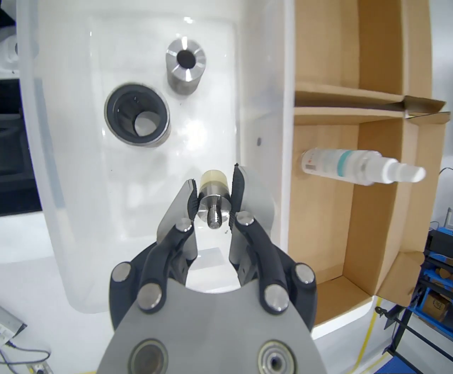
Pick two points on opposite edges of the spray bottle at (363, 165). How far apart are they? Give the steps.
Actual size: about 3.9 cm
Edge pixels: (362, 185), (364, 150)
Size in pixels = sqrt((364 - 362)^2 + (185 - 150)^2) = 35 px
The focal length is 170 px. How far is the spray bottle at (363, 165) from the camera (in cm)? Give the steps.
Distance from the camera = focal length * actual size / size in pixels = 170 * 3.9 / 35 = 18.9 cm
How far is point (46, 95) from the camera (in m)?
0.111
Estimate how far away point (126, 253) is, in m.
0.228
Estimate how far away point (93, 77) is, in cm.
18.1
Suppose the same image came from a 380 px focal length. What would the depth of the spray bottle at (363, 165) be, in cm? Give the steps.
Distance from the camera = focal length * actual size / size in pixels = 380 * 3.9 / 35 = 42.3 cm
